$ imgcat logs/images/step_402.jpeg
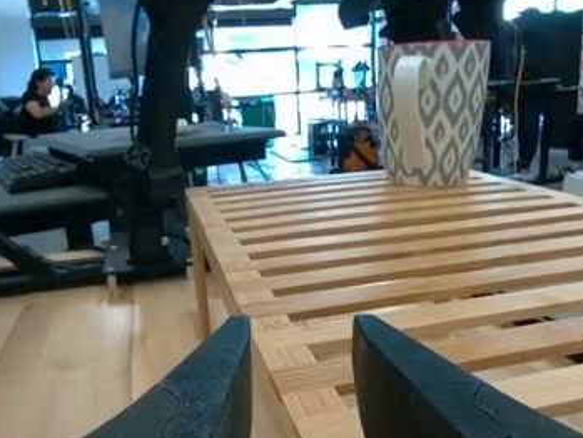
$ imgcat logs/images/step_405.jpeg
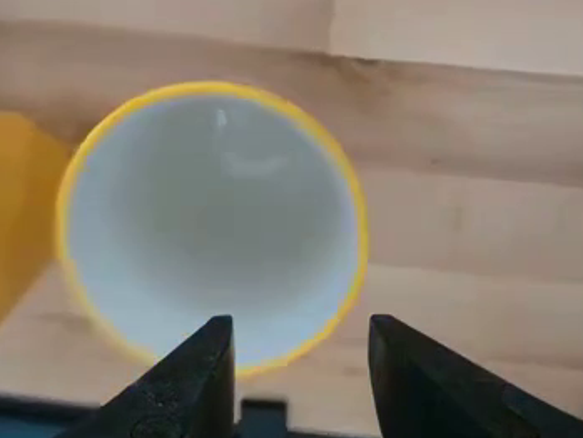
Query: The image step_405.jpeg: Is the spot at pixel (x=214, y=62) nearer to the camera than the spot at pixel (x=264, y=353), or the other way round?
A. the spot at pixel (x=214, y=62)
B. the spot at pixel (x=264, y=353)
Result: B
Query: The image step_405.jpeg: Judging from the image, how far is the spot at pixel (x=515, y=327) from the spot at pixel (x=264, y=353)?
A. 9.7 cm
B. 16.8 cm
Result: B
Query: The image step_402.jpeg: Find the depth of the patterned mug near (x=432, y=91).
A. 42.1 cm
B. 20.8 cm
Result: A
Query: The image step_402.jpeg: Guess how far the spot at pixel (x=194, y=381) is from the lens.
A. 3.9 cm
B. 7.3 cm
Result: B
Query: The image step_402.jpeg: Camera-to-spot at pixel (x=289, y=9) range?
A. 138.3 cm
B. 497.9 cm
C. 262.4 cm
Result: B
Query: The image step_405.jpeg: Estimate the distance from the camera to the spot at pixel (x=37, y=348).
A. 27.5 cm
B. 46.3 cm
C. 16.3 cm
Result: A
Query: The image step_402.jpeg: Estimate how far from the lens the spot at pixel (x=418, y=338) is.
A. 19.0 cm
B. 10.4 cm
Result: A
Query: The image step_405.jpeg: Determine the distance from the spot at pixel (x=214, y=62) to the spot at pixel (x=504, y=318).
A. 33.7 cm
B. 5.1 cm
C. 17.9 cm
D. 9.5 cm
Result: C
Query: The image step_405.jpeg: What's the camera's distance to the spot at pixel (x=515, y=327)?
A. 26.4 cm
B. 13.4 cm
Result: A
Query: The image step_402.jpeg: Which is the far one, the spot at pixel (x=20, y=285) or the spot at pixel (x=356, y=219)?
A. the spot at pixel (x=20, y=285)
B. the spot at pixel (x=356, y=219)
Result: A
